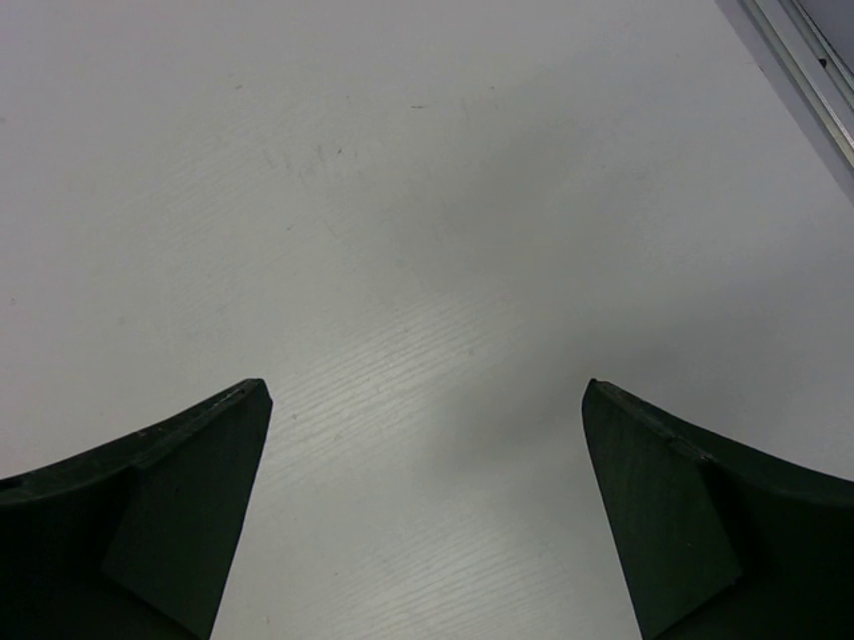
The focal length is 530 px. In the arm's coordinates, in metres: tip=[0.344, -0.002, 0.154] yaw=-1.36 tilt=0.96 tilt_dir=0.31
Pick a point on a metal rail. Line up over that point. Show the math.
Metal rail: at (807, 67)
Going straight down, the gripper lands at: (466, 379)
Offset right in the image ≈ 0.206 m
Offset up in the image ≈ 0.185 m
Image right, in the arm's axes = (cos(yaw), sin(yaw)) = (cos(-1.36), sin(-1.36)) = (0.209, -0.978)
Image up, in the arm's axes = (-sin(yaw), cos(yaw)) = (0.978, 0.209)
Move = offset right · image right + offset up · image up = 0.206 · (0.209, -0.978) + 0.185 · (0.978, 0.209) = (0.224, -0.163) m
Target = tip + move = (0.344, -0.002) + (0.224, -0.163) = (0.568, -0.165) m
Distance to move = √(0.224² + (-0.163)²) = 0.277 m
Lined up before moving (within 0.02 m)? 0.277 ≥ 0.02, so no
